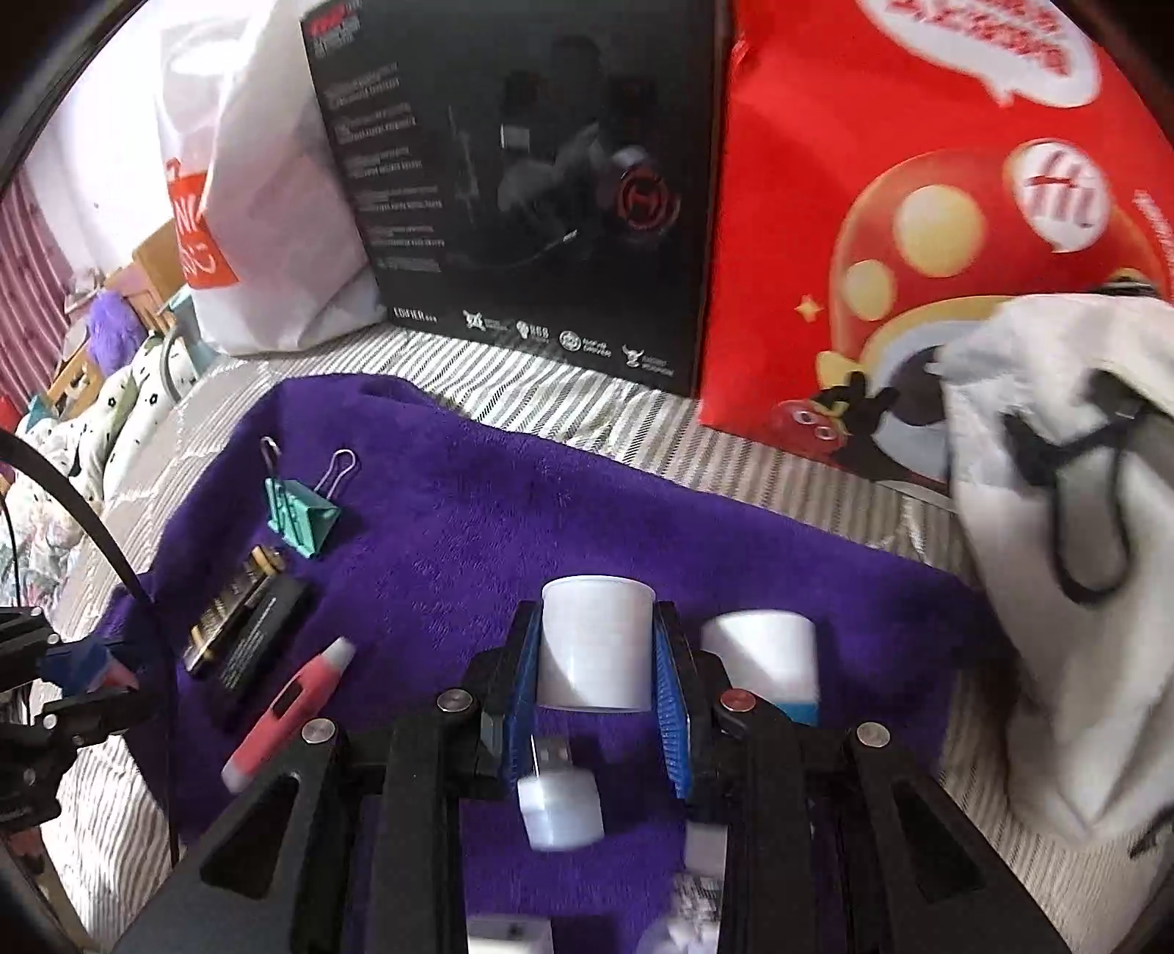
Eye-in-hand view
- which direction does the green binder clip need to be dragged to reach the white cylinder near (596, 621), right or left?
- right
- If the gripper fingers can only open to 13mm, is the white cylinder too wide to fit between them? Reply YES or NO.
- YES
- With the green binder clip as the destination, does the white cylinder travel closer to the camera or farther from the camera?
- farther
